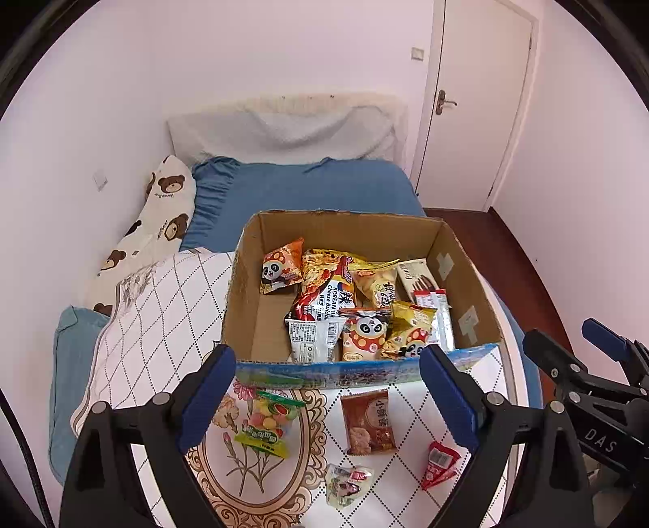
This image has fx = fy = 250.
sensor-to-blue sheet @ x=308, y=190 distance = 48 inches
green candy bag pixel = x=270, y=422
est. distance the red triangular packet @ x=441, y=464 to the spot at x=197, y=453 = 13 inches
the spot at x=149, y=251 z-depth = 36 inches
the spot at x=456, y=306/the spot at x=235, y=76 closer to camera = The spot at x=456, y=306
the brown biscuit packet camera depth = 11 inches
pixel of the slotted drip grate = Not in the image
